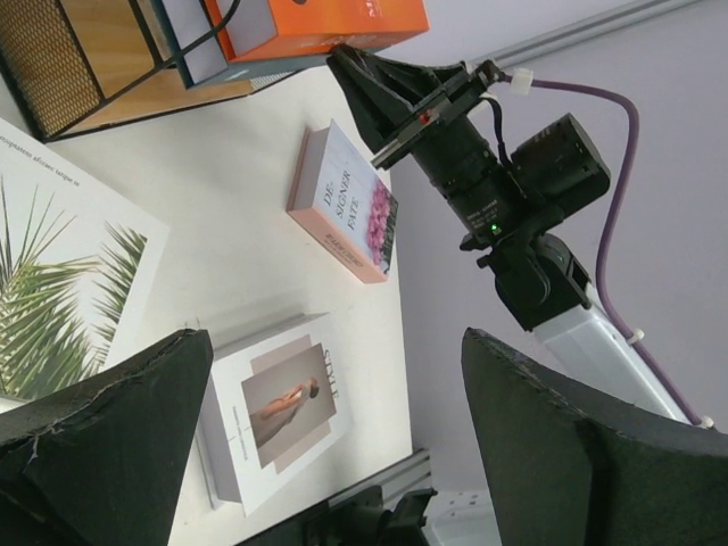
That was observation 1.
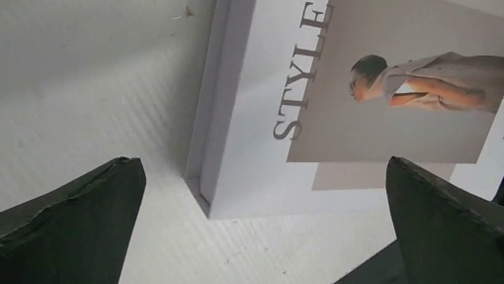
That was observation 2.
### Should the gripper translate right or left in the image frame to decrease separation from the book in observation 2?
right

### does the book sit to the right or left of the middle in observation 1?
left

